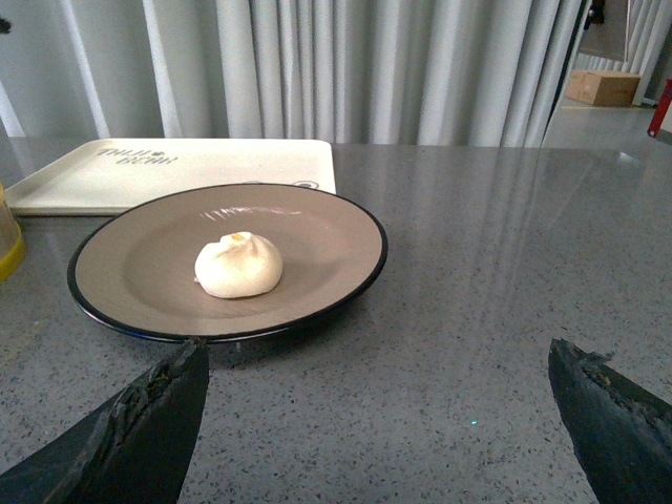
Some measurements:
The off-center distance of the plate at (138, 285) from the gripper centerline is 0.145 m to the left.
The approach-axis offset between the TCP and the plate at (138, 285) is 0.163 m.
